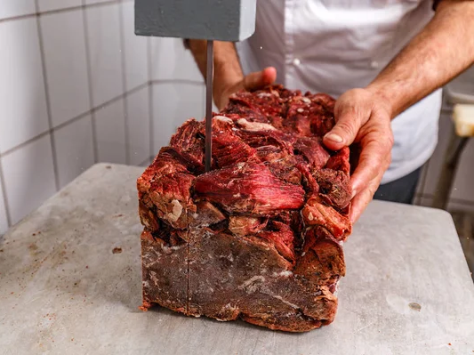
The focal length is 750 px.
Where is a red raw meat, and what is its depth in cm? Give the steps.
Position in the image: (249, 215)
Opposite edges: (210, 317), (295, 91)
Size in pixels = sqrt((295 - 210)^2 + (317 - 91)^2) = 241 px
Real size: about 33.0 cm
Distance = focal length * real size / size in pixels = 750 * 33.0 / 241 = 102.7 cm
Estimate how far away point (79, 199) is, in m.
1.349
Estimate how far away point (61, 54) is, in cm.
148.9
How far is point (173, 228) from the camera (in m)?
1.018
